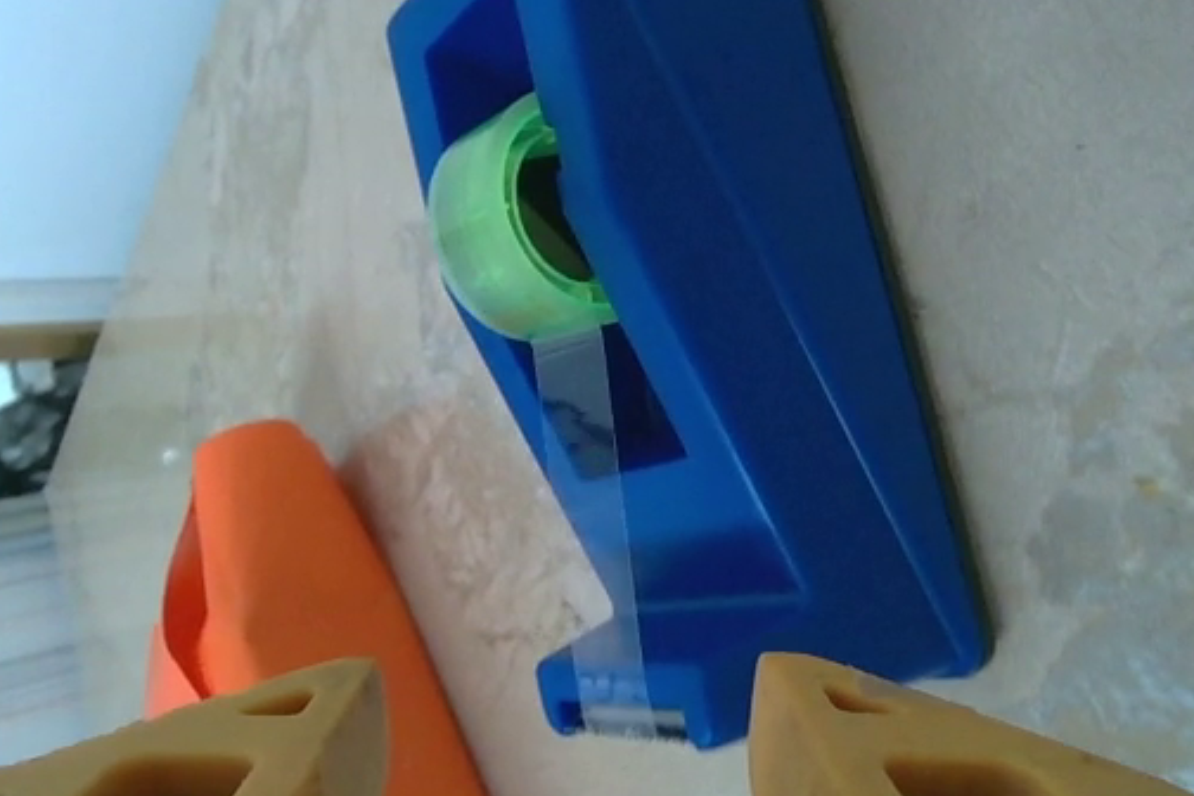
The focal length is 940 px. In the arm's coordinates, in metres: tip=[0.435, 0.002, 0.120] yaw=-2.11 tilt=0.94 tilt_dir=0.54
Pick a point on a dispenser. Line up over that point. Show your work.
Dispenser: at (764, 273)
Where the gripper would land: (1049, 526)
Error right in the picture ≈ -0.031 m
Error up in the picture ≈ 0.043 m
Picture right, in the arm's axes = (cos(yaw), sin(yaw)) = (cos(-2.11), sin(-2.11)) = (-0.513, -0.858)
Picture up, in the arm's axes = (-sin(yaw), cos(yaw)) = (0.858, -0.513)
Move = error right × picture right + error up × picture up = -0.031 × (-0.513, -0.858) + 0.043 × (0.858, -0.513) = (0.053, 0.005) m
Goal = tip + move = (0.435, 0.002) + (0.053, 0.005) = (0.488, 0.007) m
Distance to move = √(0.053² + 0.005²) = 0.053 m
Already lined up (within 0.02 m)? 0.053 ≥ 0.02, so no
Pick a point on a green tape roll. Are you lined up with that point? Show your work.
Green tape roll: at (503, 226)
Where the gripper would land: (1049, 526)
Error right in the picture ≈ -0.051 m
Error up in the picture ≈ 0.051 m
Picture right, in the arm's axes = (cos(yaw), sin(yaw)) = (cos(-2.11), sin(-2.11)) = (-0.513, -0.858)
Picture up, in the arm's axes = (-sin(yaw), cos(yaw)) = (0.858, -0.513)
Move = error right × picture right + error up × picture up = -0.051 × (-0.513, -0.858) + 0.051 × (0.858, -0.513) = (0.070, 0.018) m
Goal = tip + move = (0.435, 0.002) + (0.070, 0.018) = (0.505, 0.020) m
Distance to move = √(0.070² + 0.018²) = 0.072 m
Lined up (within 0.02 m)? 0.072 ≥ 0.02, so no
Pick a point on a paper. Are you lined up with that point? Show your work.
Paper: at (287, 605)
Where the gripper would land: (1049, 526)
Error right in the picture ≈ -0.219 m
Error up in the picture ≈ -0.061 m
Picture right, in the arm's axes = (cos(yaw), sin(yaw)) = (cos(-2.11), sin(-2.11)) = (-0.513, -0.858)
Picture up, in the arm's axes = (-sin(yaw), cos(yaw)) = (0.858, -0.513)
Move = error right × picture right + error up × picture up = -0.219 × (-0.513, -0.858) + (-0.061) × (0.858, -0.513) = (0.060, 0.219) m
Goal = tip + move = (0.435, 0.002) + (0.060, 0.219) = (0.495, 0.221) m
Distance to move = √(0.060² + 0.219²) = 0.227 m
Lined up (within 0.02 m)? 0.227 ≥ 0.02, so no
